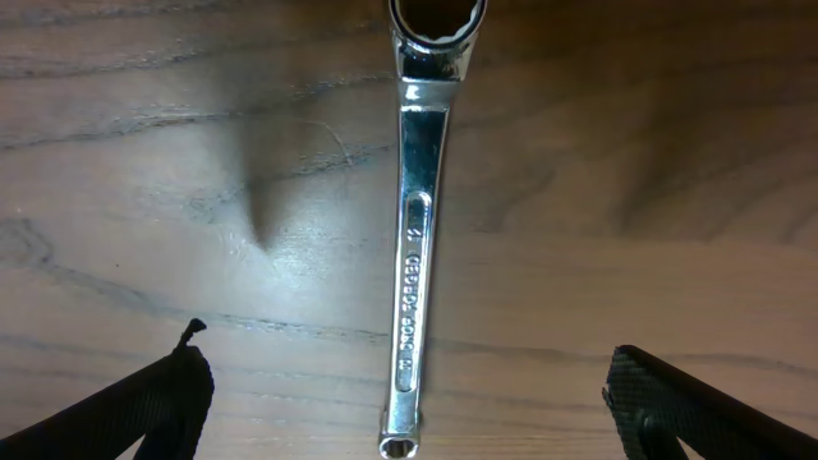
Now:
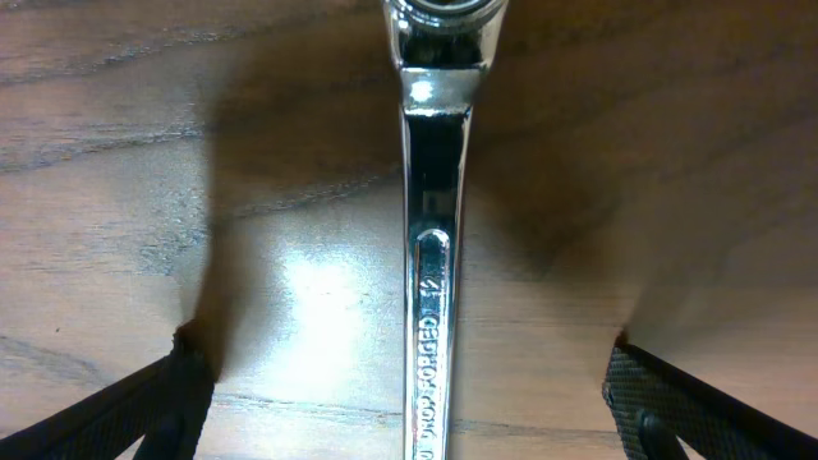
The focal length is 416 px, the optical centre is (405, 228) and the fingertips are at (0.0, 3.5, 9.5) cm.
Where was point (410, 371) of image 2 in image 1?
[397, 299]
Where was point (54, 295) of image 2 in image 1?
[117, 238]
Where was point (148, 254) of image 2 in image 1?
[196, 206]
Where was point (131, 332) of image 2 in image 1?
[177, 269]
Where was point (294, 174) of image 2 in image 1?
[314, 147]
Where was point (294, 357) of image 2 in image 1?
[306, 289]
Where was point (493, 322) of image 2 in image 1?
[462, 263]
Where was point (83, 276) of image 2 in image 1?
[142, 223]
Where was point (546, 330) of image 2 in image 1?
[501, 269]
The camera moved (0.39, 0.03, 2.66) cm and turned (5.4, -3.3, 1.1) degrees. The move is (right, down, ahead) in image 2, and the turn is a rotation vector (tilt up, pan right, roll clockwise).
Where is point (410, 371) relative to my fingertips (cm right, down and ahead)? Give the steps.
Match in image 1: (397, 299)
Lens distortion: small
Without the rotation = (397, 299) rotated by (-5.4, 3.3, -1.1) degrees = (423, 340)
Shift in y = 340 - 371 = -31 px
Pixels from centre = 340 - 228 = 112 px
Depth = (focal length * move down - pixels from centre * move ahead) / shift = (416 * 0.03 - 112 * 2.66) / (-31) = (12.48 - 297.92) / (-31) = -285.44 / (-31) = 9.2 cm
Right of the camera = (x - centre x) * depth / focal length = (410 - 405) * 9.2 / 416 = 0.1 cm
Down from the camera = (y - centre y) * depth / focal length = (371 - 228) * 9.2 / 416 = 3.2 cm
From the fingertips = (right, down, depth) - fingertips = (0.1, 3.2, 9.2) - (0.0, 3.5, 9.5) = (0.1, -0.3, -0.3) cm
Between the fingers? yes
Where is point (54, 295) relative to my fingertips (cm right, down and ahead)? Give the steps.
Match in image 1: (117, 238)
Lens distortion: small
Without the rotation = (117, 238) rotated by (-5.4, 3.3, -1.1) degrees = (150, 281)
Shift in x = 150 - 54 = 96 px
Pixels from centre = 150 - 405 = -255 px
Depth = (focal length * move right - pixels from centre * move ahead) / shift = (416 * 0.39 - (-255) * 2.66) / 96 = (162.24 - (-678.3)) / 96 = 840.54 / 96 = 8.8 cm
Right of the camera = (x - centre x) * depth / focal length = (54 - 405) * 8.8 / 416 = -7.4 cm
Down from the camera = (y - centre y) * depth / focal length = (295 - 228) * 8.8 / 416 = 1.4 cm
From the fingertips = (right, down, depth) - fingertips = (-7.4, 1.4, 8.8) - (0.0, 3.5, 9.5) = (-7.4, -2.1, -0.7) cm
Between the fingers? no
